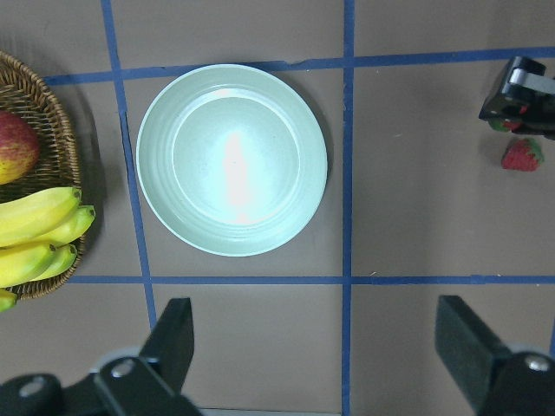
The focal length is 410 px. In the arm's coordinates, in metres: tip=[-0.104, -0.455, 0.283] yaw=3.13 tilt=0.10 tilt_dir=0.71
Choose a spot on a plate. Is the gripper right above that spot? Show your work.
Plate: pixel (231, 159)
Spot straight below the gripper: (320, 176)
Offset right in the picture ≈ -0.093 m
Offset up in the picture ≈ 0.015 m
Picture right, in the arm's axes = (cos(yaw), sin(yaw)) = (cos(3.13), sin(3.13)) = (-1.000, 0.012)
Picture up, in the arm's axes = (-sin(yaw), cos(yaw)) = (-0.012, -1.000)
Move = offset right × picture right + offset up × picture up = -0.093 × (-1.000, 0.012) + 0.015 × (-0.012, -1.000) = (0.093, -0.016) m
Target = tip + move = (-0.104, -0.455) + (0.093, -0.016) = (-0.011, -0.471) m
Length of the move = √(0.093² + (-0.016)²) = 0.094 m
Lined up (within 0.02 m)? 0.094 ≥ 0.02, so no
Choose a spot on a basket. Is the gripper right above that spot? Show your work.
Basket: pixel (26, 95)
Spot straight below the gripper: (320, 176)
Offset right in the picture ≈ -0.309 m
Offset up in the picture ≈ 0.085 m
Picture right, in the arm's axes = (cos(yaw), sin(yaw)) = (cos(3.13), sin(3.13)) = (-1.000, 0.012)
Picture up, in the arm's axes = (-sin(yaw), cos(yaw)) = (-0.012, -1.000)
Move = offset right × picture right + offset up × picture up = -0.309 × (-1.000, 0.012) + 0.085 × (-0.012, -1.000) = (0.308, -0.089) m
Target = tip + move = (-0.104, -0.455) + (0.308, -0.089) = (0.204, -0.544) m
Length of the move = √(0.308² + (-0.089)²) = 0.321 m
Lined up (within 0.02 m)? 0.321 ≥ 0.02, so no
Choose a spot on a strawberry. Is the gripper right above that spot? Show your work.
Strawberry: pixel (523, 156)
Spot straight below the gripper: (320, 176)
Offset right in the picture ≈ 0.193 m
Offset up in the picture ≈ 0.020 m
Picture right, in the arm's axes = (cos(yaw), sin(yaw)) = (cos(3.13), sin(3.13)) = (-1.000, 0.012)
Picture up, in the arm's axes = (-sin(yaw), cos(yaw)) = (-0.012, -1.000)
Move = offset right × picture right + offset up × picture up = 0.193 × (-1.000, 0.012) + 0.020 × (-0.012, -1.000) = (-0.193, -0.018) m
Target = tip + move = (-0.104, -0.455) + (-0.193, -0.018) = (-0.297, -0.473) m
Length of the move = √((-0.193)² + (-0.018)²) = 0.194 m
Lined up (within 0.02 m)? 0.194 ≥ 0.02, so no
